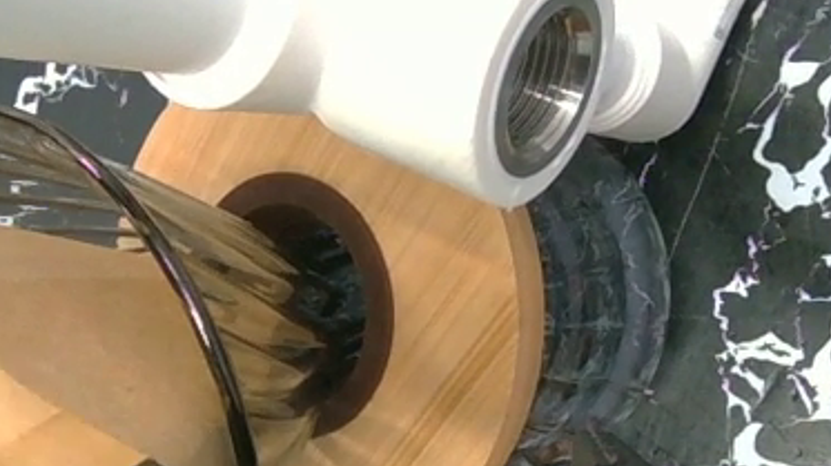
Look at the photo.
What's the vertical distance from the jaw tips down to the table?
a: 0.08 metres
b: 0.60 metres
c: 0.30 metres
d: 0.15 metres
d: 0.15 metres
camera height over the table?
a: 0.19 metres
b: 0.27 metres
b: 0.27 metres
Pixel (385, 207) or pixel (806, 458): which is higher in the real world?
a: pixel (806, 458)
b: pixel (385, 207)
b: pixel (385, 207)
